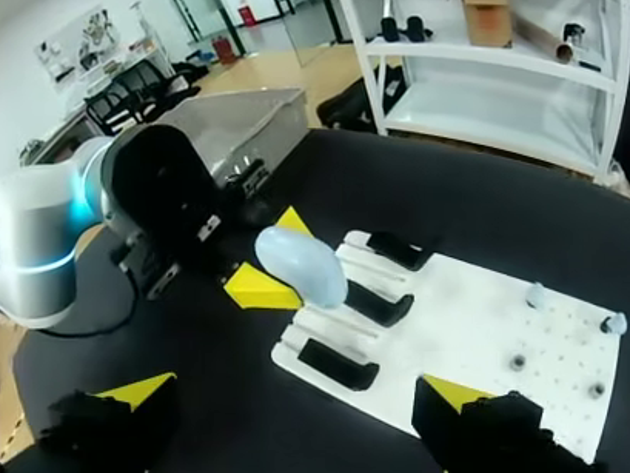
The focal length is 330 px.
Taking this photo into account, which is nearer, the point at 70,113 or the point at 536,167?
the point at 536,167

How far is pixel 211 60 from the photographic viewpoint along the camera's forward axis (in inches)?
153.23

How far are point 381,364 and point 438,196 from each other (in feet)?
0.658

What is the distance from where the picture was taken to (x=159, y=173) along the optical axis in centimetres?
20.1

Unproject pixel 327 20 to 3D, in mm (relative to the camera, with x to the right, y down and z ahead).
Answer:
(155, -2476, 3130)

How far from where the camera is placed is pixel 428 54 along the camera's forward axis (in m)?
1.148

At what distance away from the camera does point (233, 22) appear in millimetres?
3707

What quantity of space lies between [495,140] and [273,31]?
3436mm

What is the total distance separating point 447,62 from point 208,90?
260.8cm

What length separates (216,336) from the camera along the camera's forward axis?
310 mm

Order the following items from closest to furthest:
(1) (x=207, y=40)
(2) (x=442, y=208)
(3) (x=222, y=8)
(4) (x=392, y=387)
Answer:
1. (4) (x=392, y=387)
2. (2) (x=442, y=208)
3. (3) (x=222, y=8)
4. (1) (x=207, y=40)

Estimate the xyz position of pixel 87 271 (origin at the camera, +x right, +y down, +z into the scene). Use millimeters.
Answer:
(-397, 53, 466)

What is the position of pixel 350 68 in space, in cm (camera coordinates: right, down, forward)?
(30.5, -143.8, 251.0)

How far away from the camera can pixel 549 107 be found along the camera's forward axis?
1.312 meters

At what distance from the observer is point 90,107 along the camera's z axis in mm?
2526

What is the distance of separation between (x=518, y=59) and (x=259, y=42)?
3.669 meters

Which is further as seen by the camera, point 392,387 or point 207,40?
point 207,40

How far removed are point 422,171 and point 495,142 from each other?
1183 millimetres

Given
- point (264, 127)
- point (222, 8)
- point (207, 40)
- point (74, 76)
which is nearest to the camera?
point (264, 127)

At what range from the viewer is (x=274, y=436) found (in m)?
0.229

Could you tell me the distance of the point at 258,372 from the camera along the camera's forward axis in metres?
0.273

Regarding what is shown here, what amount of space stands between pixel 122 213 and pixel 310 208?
0.771 feet

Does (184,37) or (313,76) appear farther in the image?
(184,37)
